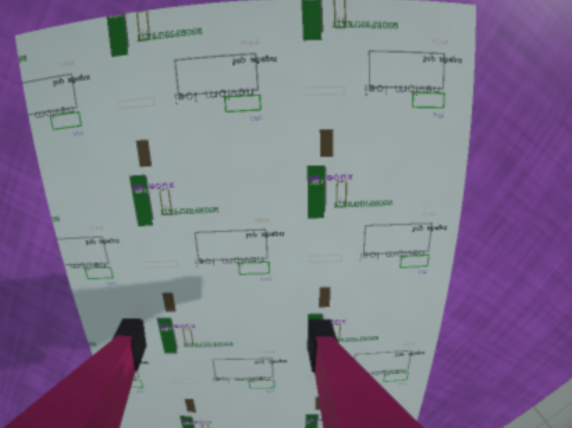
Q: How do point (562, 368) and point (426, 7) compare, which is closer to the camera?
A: point (426, 7)
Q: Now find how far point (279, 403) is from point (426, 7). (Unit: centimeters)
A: 24.0
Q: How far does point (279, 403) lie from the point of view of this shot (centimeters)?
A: 27.5
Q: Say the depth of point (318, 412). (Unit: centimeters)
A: 27.9
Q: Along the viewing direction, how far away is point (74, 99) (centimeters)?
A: 19.1
